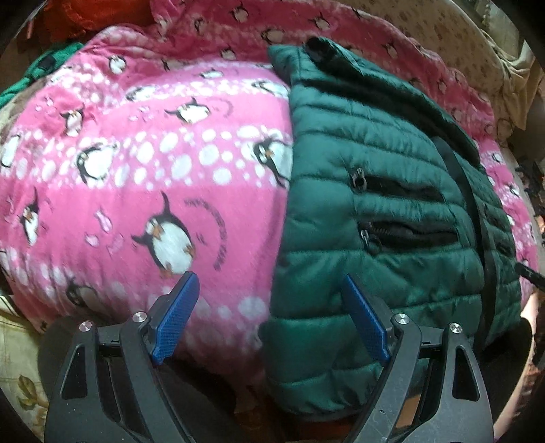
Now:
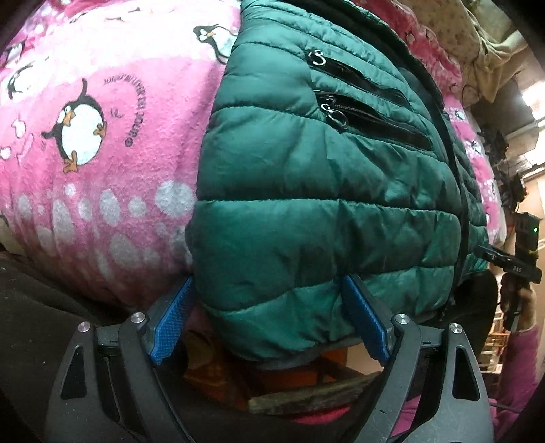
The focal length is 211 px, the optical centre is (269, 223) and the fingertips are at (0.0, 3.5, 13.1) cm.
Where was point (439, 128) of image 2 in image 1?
[468, 207]
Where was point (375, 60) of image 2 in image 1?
[411, 149]
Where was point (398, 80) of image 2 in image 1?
[432, 166]
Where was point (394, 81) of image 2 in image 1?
[429, 170]
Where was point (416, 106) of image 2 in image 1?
[447, 194]
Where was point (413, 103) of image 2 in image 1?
[445, 191]
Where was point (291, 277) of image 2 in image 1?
[329, 363]
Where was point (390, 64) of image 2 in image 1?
[426, 144]
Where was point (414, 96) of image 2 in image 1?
[447, 181]
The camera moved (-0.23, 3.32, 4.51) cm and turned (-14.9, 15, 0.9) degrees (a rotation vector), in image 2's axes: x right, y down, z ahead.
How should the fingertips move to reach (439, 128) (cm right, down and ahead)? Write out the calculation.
Same point in image 1: (468, 207)
Lens distortion: too large to triangulate
Estimated depth ≈ 15.5 cm
Right of the camera ≈ 18.5 cm
Down from the camera ≈ -10.3 cm
From the fingertips = (right, down, depth) - fingertips = (18.5, -10.3, 15.5) - (0.0, 3.5, 13.1) = (18.5, -13.8, 2.4) cm
Between the fingers? no
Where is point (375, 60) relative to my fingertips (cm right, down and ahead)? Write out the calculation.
Same point in image 1: (411, 149)
Lens distortion: too large to triangulate
Estimated depth ≈ 14.6 cm
Right of the camera ≈ 10.8 cm
Down from the camera ≈ -16.7 cm
From the fingertips = (right, down, depth) - fingertips = (10.8, -16.7, 14.6) - (0.0, 3.5, 13.1) = (10.8, -20.2, 1.5) cm
Between the fingers? no
